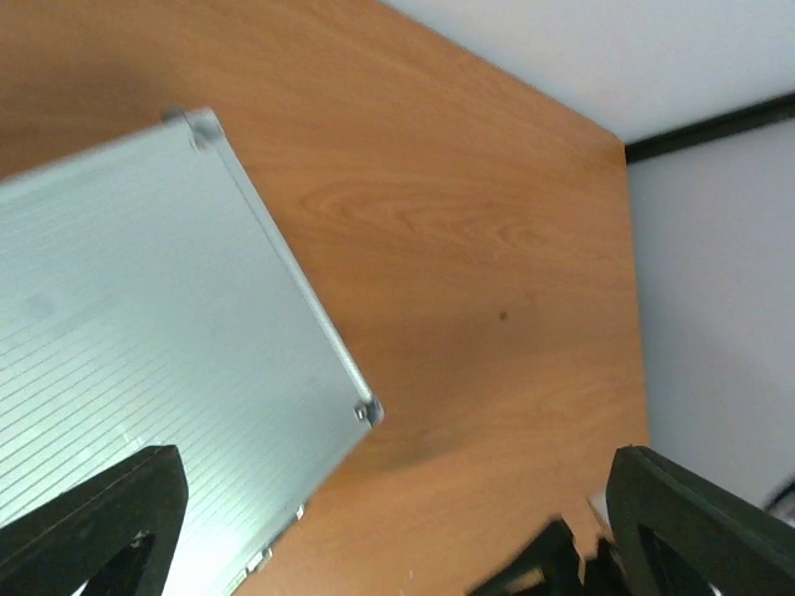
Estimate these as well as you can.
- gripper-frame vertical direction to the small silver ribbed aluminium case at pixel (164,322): down
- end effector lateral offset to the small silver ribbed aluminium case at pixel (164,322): 11 cm left
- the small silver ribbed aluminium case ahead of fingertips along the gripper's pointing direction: 13 cm
